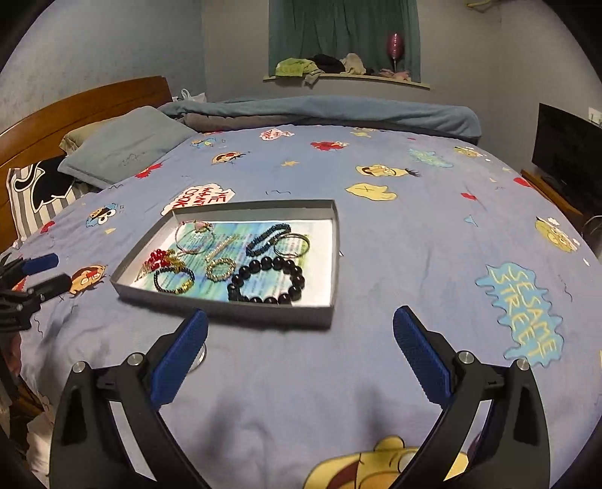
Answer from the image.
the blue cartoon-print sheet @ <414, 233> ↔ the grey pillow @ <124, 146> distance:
42.3 inches
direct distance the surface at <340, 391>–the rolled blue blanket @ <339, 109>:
45.8 inches
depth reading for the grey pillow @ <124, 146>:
28.0 inches
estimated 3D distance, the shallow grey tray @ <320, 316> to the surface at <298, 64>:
91.0 inches
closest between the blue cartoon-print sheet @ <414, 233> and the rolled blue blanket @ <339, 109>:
the blue cartoon-print sheet
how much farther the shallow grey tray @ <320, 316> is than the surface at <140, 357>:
5.3 inches
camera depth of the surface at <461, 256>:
10.2 inches
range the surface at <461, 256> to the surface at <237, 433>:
12.8 inches
